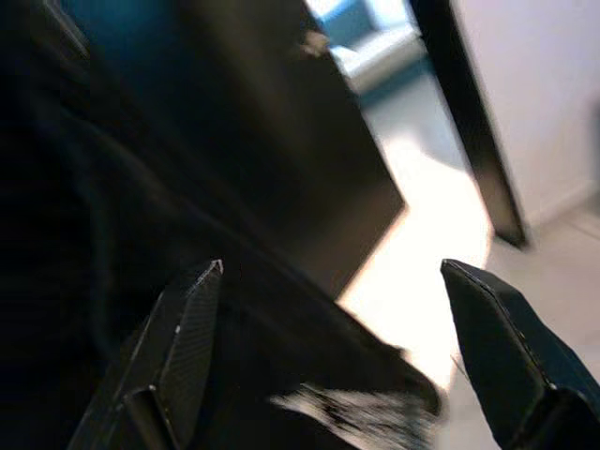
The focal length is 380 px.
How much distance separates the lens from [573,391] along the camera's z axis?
0.206ft

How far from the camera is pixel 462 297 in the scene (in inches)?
3.91

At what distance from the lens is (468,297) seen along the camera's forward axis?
96 millimetres

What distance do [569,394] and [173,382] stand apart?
71mm

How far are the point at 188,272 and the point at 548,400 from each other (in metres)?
0.083

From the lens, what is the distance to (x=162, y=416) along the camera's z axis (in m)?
0.070

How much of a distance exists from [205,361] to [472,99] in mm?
1049

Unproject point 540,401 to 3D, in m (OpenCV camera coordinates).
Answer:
(0.044, 0.033, 0.069)

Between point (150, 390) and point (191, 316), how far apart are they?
0.80 inches

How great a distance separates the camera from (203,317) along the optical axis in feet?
0.303

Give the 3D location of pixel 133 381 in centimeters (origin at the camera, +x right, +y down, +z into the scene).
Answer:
(-3.0, 2.9, 6.7)

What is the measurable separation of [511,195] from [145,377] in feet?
3.706

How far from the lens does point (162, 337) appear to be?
7.6cm

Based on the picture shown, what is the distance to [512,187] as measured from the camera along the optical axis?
1008mm

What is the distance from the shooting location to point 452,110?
1049 millimetres

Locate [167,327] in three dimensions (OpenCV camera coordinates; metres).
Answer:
(-0.028, 0.022, 0.078)

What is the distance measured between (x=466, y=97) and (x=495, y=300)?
1033 millimetres

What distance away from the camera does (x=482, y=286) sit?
93 mm
